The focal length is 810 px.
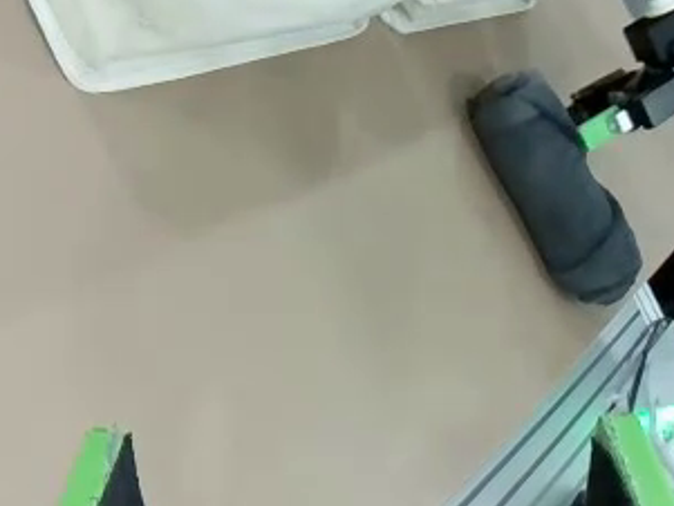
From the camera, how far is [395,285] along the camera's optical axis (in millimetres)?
556

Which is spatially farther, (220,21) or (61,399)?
(220,21)

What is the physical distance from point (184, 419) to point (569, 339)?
1.264 ft

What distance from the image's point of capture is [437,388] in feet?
1.806

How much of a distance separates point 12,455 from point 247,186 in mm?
224

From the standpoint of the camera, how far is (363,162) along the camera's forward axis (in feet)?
1.902

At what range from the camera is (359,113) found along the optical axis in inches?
23.50

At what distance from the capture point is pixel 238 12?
0.441 meters

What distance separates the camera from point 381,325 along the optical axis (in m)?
0.535

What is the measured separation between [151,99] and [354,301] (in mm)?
182

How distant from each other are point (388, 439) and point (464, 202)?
0.731 ft

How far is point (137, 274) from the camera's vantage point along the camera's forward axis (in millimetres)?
427

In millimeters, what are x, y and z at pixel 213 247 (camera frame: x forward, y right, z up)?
(467, -71, 3)

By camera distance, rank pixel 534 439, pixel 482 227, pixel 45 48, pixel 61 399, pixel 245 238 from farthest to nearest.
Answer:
pixel 534 439 > pixel 482 227 > pixel 245 238 > pixel 45 48 > pixel 61 399

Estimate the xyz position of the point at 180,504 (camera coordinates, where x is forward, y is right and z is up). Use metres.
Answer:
(0.397, -0.080, -0.129)

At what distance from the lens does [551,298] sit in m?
0.681

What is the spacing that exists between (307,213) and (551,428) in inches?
18.74

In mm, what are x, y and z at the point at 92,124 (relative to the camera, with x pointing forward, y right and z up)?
(440, -138, 72)

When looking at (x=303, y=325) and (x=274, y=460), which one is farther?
(x=303, y=325)

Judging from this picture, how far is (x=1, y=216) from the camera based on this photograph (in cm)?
38.5

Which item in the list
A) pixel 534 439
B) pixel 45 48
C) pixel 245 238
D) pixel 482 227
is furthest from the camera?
pixel 534 439

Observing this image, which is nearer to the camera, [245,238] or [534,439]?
[245,238]

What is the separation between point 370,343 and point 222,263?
0.381 feet
